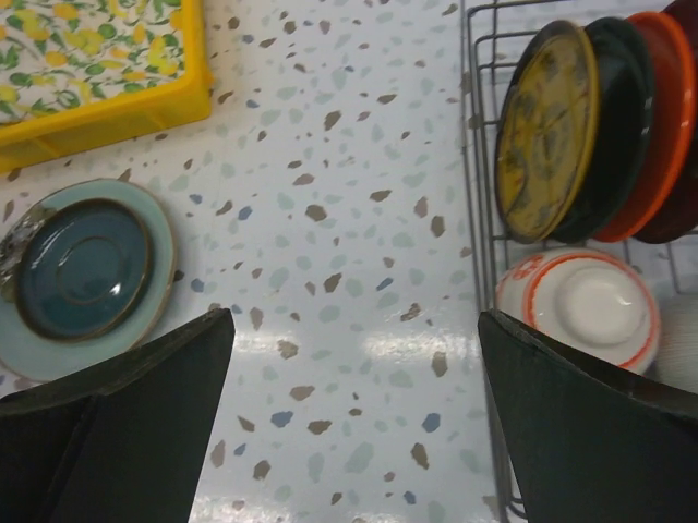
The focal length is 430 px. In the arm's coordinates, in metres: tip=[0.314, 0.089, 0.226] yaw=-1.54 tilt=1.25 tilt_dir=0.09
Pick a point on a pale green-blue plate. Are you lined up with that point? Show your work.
Pale green-blue plate: at (37, 359)
Where the gripper would land, going straight down: (402, 382)
Error right in the image ≈ -0.324 m
Error up in the image ≈ 0.022 m
Image right, in the arm's axes = (cos(yaw), sin(yaw)) = (cos(-1.54), sin(-1.54)) = (0.031, -1.000)
Image up, in the arm's axes = (-sin(yaw), cos(yaw)) = (1.000, 0.031)
Move = error right × image right + error up × image up = -0.324 × (0.031, -1.000) + 0.022 × (1.000, 0.031) = (0.012, 0.325) m
Target = tip + move = (0.314, 0.089) + (0.012, 0.325) = (0.326, 0.414) m
Distance to move = √(0.012² + 0.325²) = 0.325 m
Lined up (within 0.02 m)? 0.325 ≥ 0.02, so no
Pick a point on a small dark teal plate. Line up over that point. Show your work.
Small dark teal plate: at (83, 269)
Where the gripper would land, going straight down: (402, 382)
Error right in the image ≈ -0.298 m
Error up in the image ≈ 0.106 m
Image right, in the arm's axes = (cos(yaw), sin(yaw)) = (cos(-1.54), sin(-1.54)) = (0.031, -1.000)
Image up, in the arm's axes = (-sin(yaw), cos(yaw)) = (1.000, 0.031)
Move = error right × image right + error up × image up = -0.298 × (0.031, -1.000) + 0.106 × (1.000, 0.031) = (0.097, 0.301) m
Target = tip + move = (0.314, 0.089) + (0.097, 0.301) = (0.411, 0.390) m
Distance to move = √(0.097² + 0.301²) = 0.316 m
Already lined up (within 0.02 m)? 0.316 ≥ 0.02, so no
